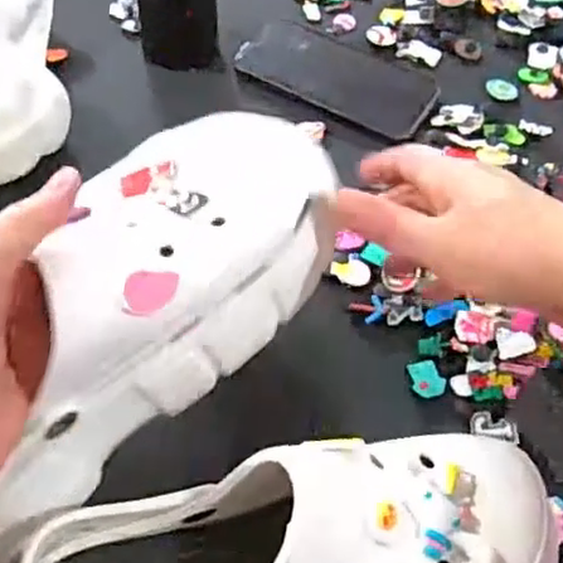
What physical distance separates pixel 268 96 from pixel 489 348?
0.27 m

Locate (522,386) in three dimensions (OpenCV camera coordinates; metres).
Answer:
(0.143, 0.061, 0.467)

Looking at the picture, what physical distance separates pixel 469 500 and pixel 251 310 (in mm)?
128

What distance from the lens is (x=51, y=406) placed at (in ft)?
1.02

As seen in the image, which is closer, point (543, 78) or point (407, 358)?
point (407, 358)

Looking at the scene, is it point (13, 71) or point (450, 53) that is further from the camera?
point (450, 53)

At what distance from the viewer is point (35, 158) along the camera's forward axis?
21.38 inches

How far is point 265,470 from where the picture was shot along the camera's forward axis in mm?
333

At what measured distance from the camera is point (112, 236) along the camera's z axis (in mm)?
325

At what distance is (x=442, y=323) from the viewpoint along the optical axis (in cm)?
49.4

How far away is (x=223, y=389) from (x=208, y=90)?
25.7cm

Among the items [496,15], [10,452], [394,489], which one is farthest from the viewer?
[496,15]

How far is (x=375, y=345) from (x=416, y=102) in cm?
22.4

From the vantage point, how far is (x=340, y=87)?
0.62 metres

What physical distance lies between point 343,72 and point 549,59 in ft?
0.62

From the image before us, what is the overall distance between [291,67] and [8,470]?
1.369 feet

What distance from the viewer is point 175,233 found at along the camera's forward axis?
333mm

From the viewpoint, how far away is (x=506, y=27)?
0.68 meters

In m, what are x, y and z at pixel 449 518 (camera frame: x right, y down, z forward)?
(0.072, 0.101, 0.346)

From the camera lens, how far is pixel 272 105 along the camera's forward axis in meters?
0.61

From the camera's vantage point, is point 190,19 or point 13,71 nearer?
point 13,71

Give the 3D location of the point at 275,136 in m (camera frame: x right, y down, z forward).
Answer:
(-0.003, -0.070, 0.372)

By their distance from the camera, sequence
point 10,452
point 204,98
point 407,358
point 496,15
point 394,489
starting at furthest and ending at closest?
1. point 496,15
2. point 204,98
3. point 407,358
4. point 394,489
5. point 10,452
